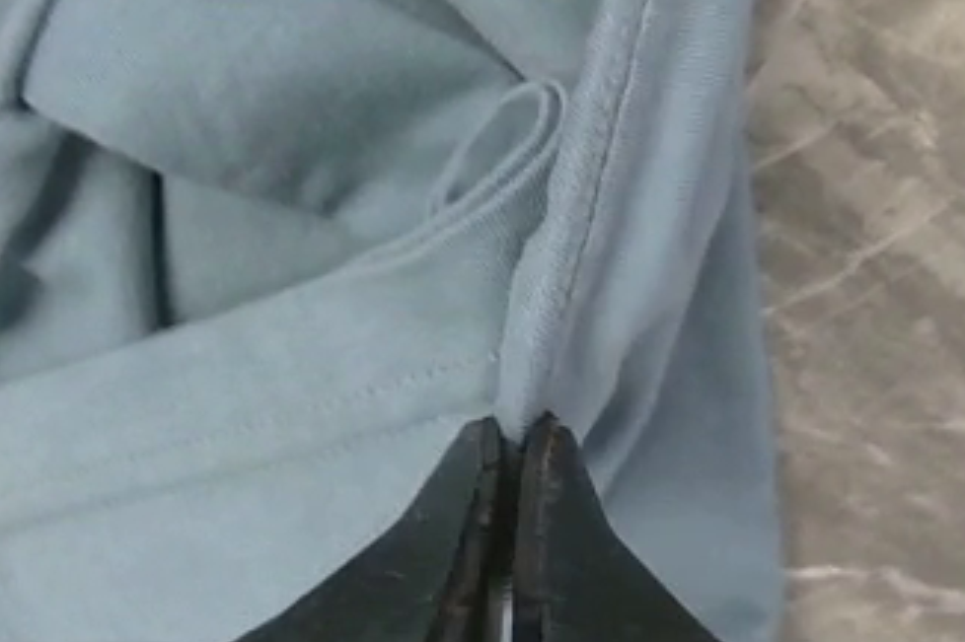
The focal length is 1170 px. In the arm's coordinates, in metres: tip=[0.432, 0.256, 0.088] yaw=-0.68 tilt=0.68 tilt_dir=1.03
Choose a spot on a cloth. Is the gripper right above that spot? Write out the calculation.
Cloth: pixel (170, 51)
Going straight down, the gripper lands at: (576, 329)
Gap right in the image ≈ -0.055 m
Gap up in the image ≈ 0.051 m
Image right, in the arm's axes = (cos(yaw), sin(yaw)) = (cos(-0.68), sin(-0.68)) = (0.778, -0.629)
Image up, in the arm's axes = (-sin(yaw), cos(yaw)) = (0.629, 0.778)
Move = gap right * image right + gap up * image up = -0.055 * (0.778, -0.629) + 0.051 * (0.629, 0.778) = (-0.011, 0.074) m
Target = tip + move = (0.432, 0.256) + (-0.011, 0.074) = (0.421, 0.330) m
Distance to move = sqrt((-0.011)^2 + 0.074^2) = 0.075 m
Lined up (within 0.02 m)? 0.075 >= 0.02, so no
